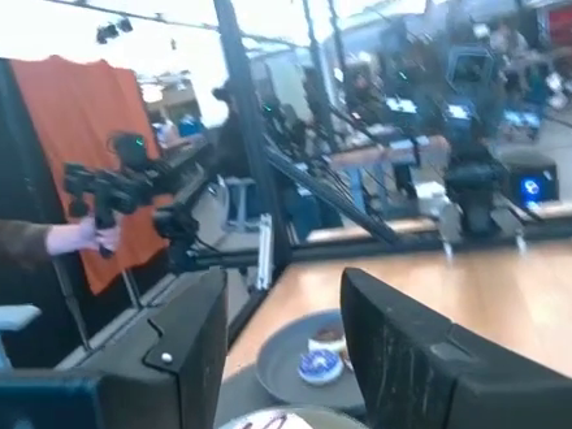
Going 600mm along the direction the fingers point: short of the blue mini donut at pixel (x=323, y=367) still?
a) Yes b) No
b)
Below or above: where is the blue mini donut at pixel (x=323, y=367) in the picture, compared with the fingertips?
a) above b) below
b)
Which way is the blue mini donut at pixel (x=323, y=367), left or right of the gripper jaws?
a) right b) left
a)
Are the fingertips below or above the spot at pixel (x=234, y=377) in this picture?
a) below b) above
b)
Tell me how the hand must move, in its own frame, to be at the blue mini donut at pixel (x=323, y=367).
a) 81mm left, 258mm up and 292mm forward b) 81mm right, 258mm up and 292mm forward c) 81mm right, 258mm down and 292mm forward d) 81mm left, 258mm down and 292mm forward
c)
